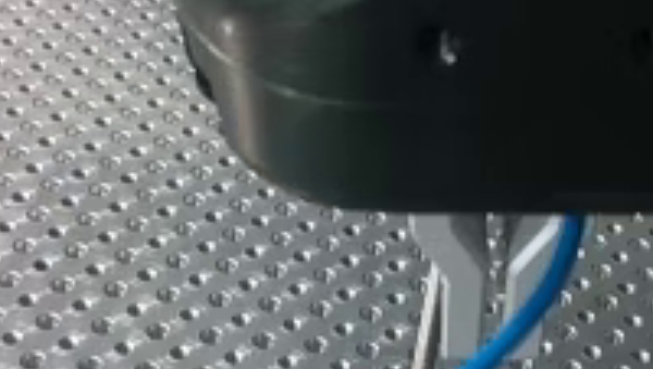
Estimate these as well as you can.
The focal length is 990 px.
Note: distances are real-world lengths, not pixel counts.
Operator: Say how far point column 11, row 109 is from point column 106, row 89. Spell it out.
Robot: two inches
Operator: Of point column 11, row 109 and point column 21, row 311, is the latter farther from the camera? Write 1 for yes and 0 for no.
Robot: 0
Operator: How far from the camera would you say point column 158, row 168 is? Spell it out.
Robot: eighteen inches
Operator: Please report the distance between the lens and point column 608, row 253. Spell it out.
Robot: seventeen inches
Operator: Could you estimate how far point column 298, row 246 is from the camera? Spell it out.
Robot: seventeen inches
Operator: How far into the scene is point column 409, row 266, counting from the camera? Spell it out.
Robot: sixteen inches
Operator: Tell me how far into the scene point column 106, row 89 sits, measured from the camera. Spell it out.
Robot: twenty inches
